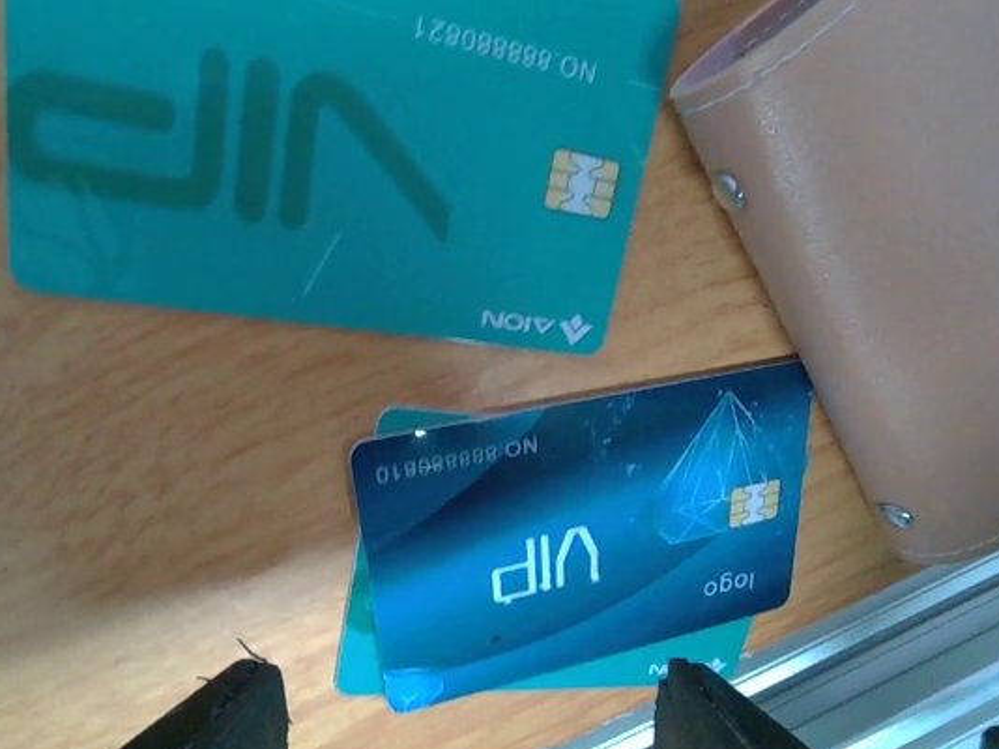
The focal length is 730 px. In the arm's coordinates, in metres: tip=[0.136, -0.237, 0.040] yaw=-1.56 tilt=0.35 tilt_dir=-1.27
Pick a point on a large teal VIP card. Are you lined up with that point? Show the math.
Large teal VIP card: pixel (324, 167)
Where the gripper would land: (409, 580)
Offset right in the picture ≈ -0.010 m
Offset up in the picture ≈ 0.066 m
Picture right, in the arm's axes = (cos(yaw), sin(yaw)) = (cos(-1.56), sin(-1.56)) = (0.011, -1.000)
Picture up, in the arm's axes = (-sin(yaw), cos(yaw)) = (1.000, 0.011)
Move = offset right * picture right + offset up * picture up = -0.010 * (0.011, -1.000) + 0.066 * (1.000, 0.011) = (0.066, 0.011) m
Goal = tip + move = (0.136, -0.237) + (0.066, 0.011) = (0.202, -0.226) m
Length of the move = sqrt(0.066^2 + 0.011^2) = 0.067 m
Lined up (within 0.02 m)? 0.067 >= 0.02, so no
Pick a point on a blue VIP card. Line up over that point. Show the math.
Blue VIP card: pixel (575, 542)
Where the gripper would land: (409, 580)
Offset right in the picture ≈ 0.030 m
Offset up in the picture ≈ 0.003 m
Picture right, in the arm's axes = (cos(yaw), sin(yaw)) = (cos(-1.56), sin(-1.56)) = (0.011, -1.000)
Picture up, in the arm's axes = (-sin(yaw), cos(yaw)) = (1.000, 0.011)
Move = offset right * picture right + offset up * picture up = 0.030 * (0.011, -1.000) + 0.003 * (1.000, 0.011) = (0.003, -0.030) m
Goal = tip + move = (0.136, -0.237) + (0.003, -0.030) = (0.139, -0.267) m
Length of the move = sqrt(0.003^2 + (-0.030)^2) = 0.030 m
Lined up already (within 0.02 m)? 0.030 >= 0.02, so no
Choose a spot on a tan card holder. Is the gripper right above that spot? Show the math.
Tan card holder: pixel (906, 279)
Where the gripper would land: (409, 580)
Offset right in the picture ≈ 0.075 m
Offset up in the picture ≈ 0.050 m
Picture right, in the arm's axes = (cos(yaw), sin(yaw)) = (cos(-1.56), sin(-1.56)) = (0.011, -1.000)
Picture up, in the arm's axes = (-sin(yaw), cos(yaw)) = (1.000, 0.011)
Move = offset right * picture right + offset up * picture up = 0.075 * (0.011, -1.000) + 0.050 * (1.000, 0.011) = (0.051, -0.074) m
Goal = tip + move = (0.136, -0.237) + (0.051, -0.074) = (0.187, -0.311) m
Length of the move = sqrt(0.051^2 + (-0.074)^2) = 0.090 m
Lined up (within 0.02 m)? 0.090 >= 0.02, so no
